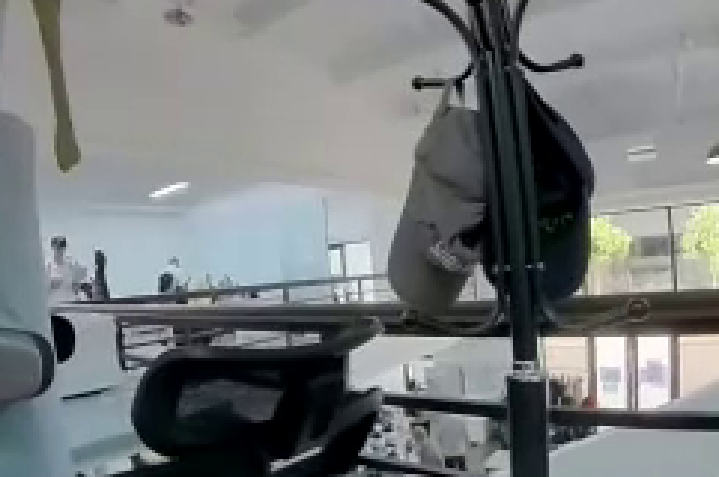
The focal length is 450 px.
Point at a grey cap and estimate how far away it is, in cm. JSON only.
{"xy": [443, 222], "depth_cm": 58.2}
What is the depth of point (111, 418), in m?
1.254
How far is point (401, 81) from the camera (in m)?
5.282
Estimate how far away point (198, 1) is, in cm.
355.2
